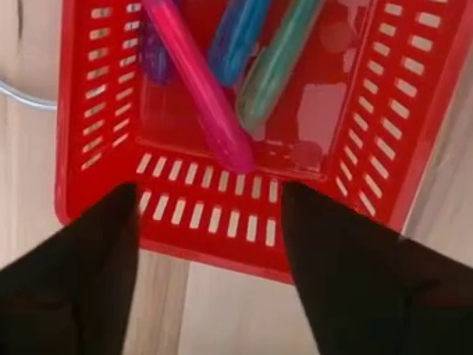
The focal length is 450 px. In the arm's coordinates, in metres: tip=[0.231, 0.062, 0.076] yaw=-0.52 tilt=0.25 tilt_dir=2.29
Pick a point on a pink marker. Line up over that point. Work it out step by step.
Pink marker: at (195, 77)
Spot straight below the gripper: (245, 119)
Gap right in the picture ≈ -0.019 m
Gap up in the picture ≈ 0.019 m
Picture right, in the arm's axes = (cos(yaw), sin(yaw)) = (cos(-0.52), sin(-0.52)) = (0.868, -0.497)
Picture up, in the arm's axes = (-sin(yaw), cos(yaw)) = (0.497, 0.868)
Move = gap right × picture right + gap up × picture up = -0.019 × (0.868, -0.497) + 0.019 × (0.497, 0.868) = (-0.007, 0.026) m
New position = tip + move = (0.231, 0.062) + (-0.007, 0.026) = (0.224, 0.088) m
Distance to move = √((-0.007)² + 0.026²) = 0.027 m
Lined up before the move (within 0.02 m)? 0.027 ≥ 0.02, so no
